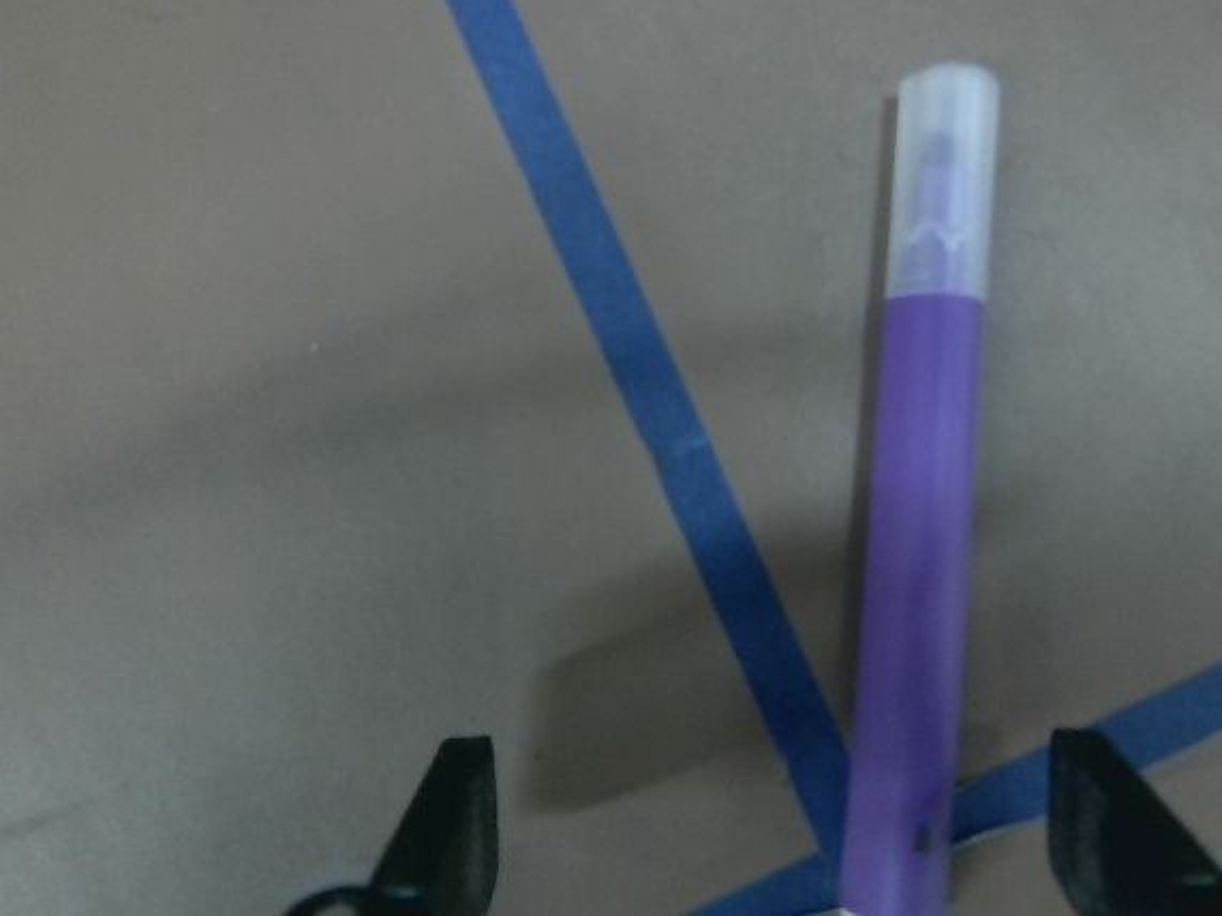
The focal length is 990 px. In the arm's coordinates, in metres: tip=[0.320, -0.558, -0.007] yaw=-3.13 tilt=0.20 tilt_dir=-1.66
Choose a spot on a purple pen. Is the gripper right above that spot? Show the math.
Purple pen: pixel (895, 857)
Going straight down, the gripper lands at: (767, 762)
Offset right in the picture ≈ 0.016 m
Offset up in the picture ≈ -0.009 m
Picture right, in the arm's axes = (cos(yaw), sin(yaw)) = (cos(-3.13), sin(-3.13)) = (-1.000, -0.012)
Picture up, in the arm's axes = (-sin(yaw), cos(yaw)) = (0.012, -1.000)
Move = offset right × picture right + offset up × picture up = 0.016 × (-1.000, -0.012) + (-0.009) × (0.012, -1.000) = (-0.016, 0.009) m
Target = tip + move = (0.320, -0.558) + (-0.016, 0.009) = (0.304, -0.549) m
Distance to move = √((-0.016)² + 0.009²) = 0.018 m
Lined up (within 0.02 m)? 0.018 < 0.02, so yes
